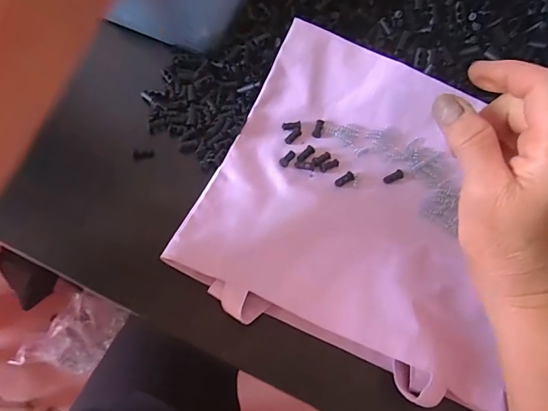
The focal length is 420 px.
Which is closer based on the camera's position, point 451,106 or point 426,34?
point 451,106

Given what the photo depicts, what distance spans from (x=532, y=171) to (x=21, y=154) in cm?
25.9

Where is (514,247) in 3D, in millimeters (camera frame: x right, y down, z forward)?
(128, 22, 222)

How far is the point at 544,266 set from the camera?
0.225 meters

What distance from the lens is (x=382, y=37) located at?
1.254ft

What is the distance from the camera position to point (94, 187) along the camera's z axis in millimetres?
526

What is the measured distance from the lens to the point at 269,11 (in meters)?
0.407

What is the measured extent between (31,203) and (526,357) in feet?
1.683

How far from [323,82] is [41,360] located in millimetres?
900

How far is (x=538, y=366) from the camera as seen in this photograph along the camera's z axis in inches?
9.01

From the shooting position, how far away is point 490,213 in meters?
0.223

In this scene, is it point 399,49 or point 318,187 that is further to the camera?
point 399,49

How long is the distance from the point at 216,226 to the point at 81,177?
11.03 inches

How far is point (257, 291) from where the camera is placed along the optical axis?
29.2 centimetres

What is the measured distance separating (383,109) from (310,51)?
0.270 ft

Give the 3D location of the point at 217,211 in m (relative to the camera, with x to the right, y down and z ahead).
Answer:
(-0.044, 0.005, 0.328)

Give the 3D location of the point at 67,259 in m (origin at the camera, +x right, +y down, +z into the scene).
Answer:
(-0.262, 0.068, 0.531)

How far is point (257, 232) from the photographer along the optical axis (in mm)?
317

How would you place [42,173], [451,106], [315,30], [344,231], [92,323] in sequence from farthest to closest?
[92,323] → [42,173] → [315,30] → [344,231] → [451,106]

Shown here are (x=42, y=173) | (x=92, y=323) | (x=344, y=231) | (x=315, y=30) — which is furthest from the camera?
(x=92, y=323)

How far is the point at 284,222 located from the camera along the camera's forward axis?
1.052ft

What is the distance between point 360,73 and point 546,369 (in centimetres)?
25.9

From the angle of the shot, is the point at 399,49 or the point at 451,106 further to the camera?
the point at 399,49
